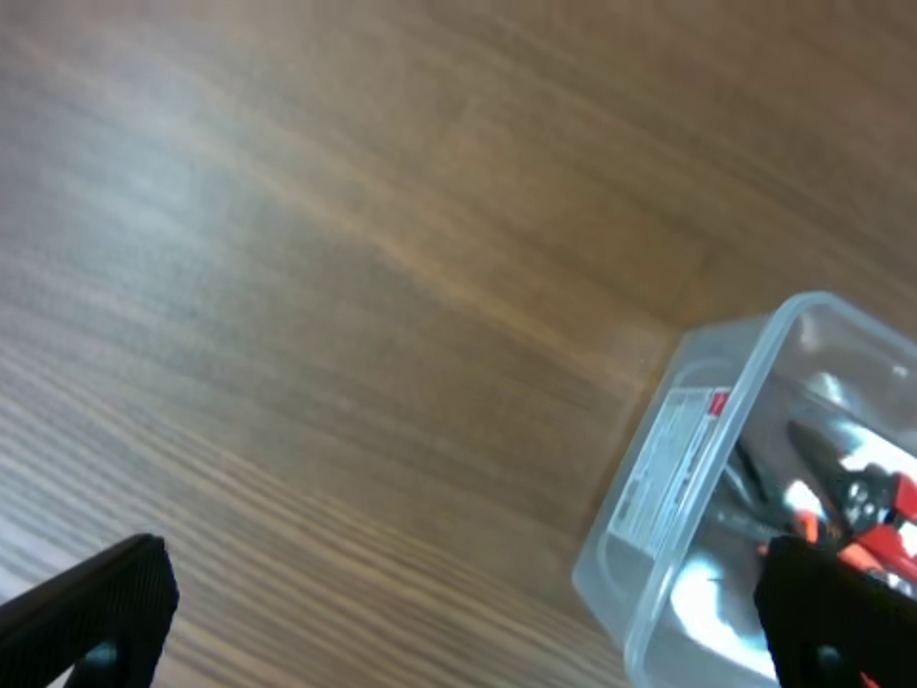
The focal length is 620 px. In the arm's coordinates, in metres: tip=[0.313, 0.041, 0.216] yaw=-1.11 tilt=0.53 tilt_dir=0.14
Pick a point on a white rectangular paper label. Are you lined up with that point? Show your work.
White rectangular paper label: pixel (667, 465)
Going straight down, the gripper lands at: (385, 430)
Offset right in the picture ≈ 0.125 m
Offset up in the picture ≈ -0.011 m
Picture right, in the arm's axes = (cos(yaw), sin(yaw)) = (cos(-1.11), sin(-1.11)) = (0.445, -0.896)
Picture up, in the arm's axes = (-sin(yaw), cos(yaw)) = (0.896, 0.445)
Move = offset right × picture right + offset up × picture up = 0.125 × (0.445, -0.896) + (-0.011) × (0.896, 0.445) = (0.046, -0.117) m
Target = tip + move = (0.313, 0.041) + (0.046, -0.117) = (0.359, -0.076) m
Distance to move = √(0.046² + (-0.117)²) = 0.126 m
Lined up (within 0.02 m)? 0.126 ≥ 0.02, so no
